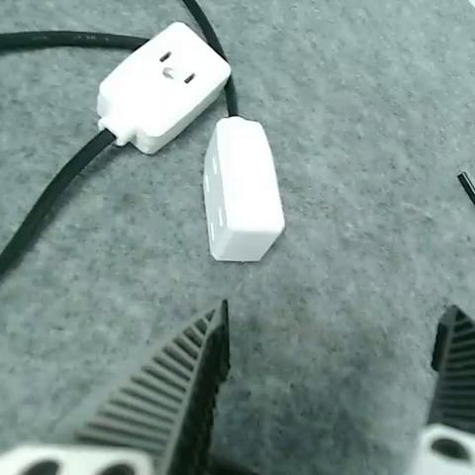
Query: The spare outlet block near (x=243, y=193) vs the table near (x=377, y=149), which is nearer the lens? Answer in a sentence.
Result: Of the spare outlet block near (x=243, y=193) and the table near (x=377, y=149), the shallower in depth is the spare outlet block.
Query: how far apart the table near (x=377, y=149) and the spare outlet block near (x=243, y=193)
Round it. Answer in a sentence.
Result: The actual distance between the table near (x=377, y=149) and the spare outlet block near (x=243, y=193) is close to 12 centimeters.
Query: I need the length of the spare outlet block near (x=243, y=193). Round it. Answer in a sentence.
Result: Based on the photo, the length of the spare outlet block near (x=243, y=193) is estimated at 6 centimeters.
